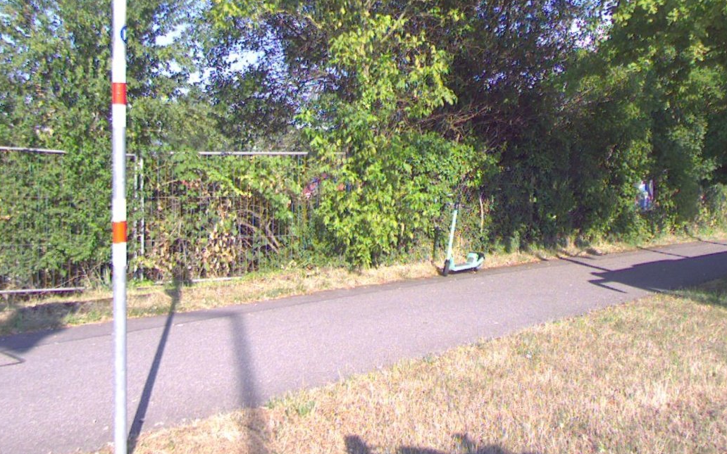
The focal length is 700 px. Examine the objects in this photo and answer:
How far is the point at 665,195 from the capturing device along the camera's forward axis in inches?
847

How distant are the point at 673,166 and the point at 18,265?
1946 cm

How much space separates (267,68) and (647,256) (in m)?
8.96

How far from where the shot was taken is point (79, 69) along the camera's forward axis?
885cm

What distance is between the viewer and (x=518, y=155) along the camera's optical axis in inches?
640

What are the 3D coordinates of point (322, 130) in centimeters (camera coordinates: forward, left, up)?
(1047, 62, 140)

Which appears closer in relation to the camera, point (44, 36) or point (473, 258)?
point (44, 36)

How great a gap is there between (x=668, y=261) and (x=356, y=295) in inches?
339

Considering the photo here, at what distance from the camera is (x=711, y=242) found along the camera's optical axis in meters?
20.7

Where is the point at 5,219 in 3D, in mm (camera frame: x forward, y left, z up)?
(8692, 4543, 95)

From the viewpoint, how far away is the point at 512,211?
47.6ft

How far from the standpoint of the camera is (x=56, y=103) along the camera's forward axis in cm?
899

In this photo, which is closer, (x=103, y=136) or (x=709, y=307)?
(x=709, y=307)

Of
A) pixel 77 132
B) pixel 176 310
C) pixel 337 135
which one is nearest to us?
pixel 176 310

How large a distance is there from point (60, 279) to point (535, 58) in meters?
8.90

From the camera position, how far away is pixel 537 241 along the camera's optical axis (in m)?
15.1

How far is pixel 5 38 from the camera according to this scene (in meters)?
8.79

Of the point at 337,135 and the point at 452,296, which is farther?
the point at 337,135

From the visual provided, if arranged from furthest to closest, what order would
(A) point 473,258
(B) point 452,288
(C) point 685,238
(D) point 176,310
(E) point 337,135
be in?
(C) point 685,238 → (A) point 473,258 → (E) point 337,135 → (B) point 452,288 → (D) point 176,310

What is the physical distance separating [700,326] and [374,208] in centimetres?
428

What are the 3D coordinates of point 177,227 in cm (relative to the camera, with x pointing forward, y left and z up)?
(1018, 275, -1)

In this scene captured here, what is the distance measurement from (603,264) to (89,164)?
372 inches

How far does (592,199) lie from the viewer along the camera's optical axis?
17.2 m
